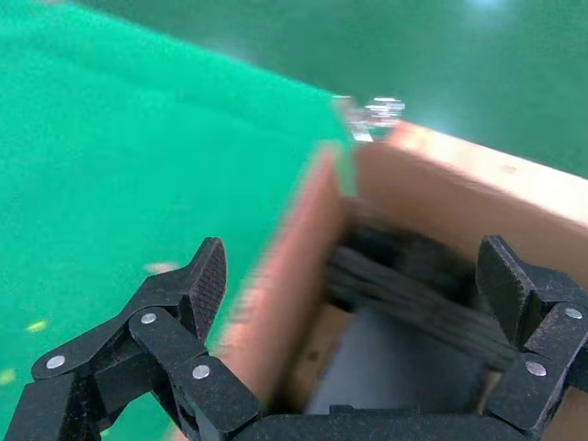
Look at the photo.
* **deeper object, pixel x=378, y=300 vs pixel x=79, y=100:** pixel x=79, y=100
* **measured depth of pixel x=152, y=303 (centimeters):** 11.0
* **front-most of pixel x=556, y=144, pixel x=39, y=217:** pixel x=556, y=144
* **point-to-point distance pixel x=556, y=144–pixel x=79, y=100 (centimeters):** 58.9
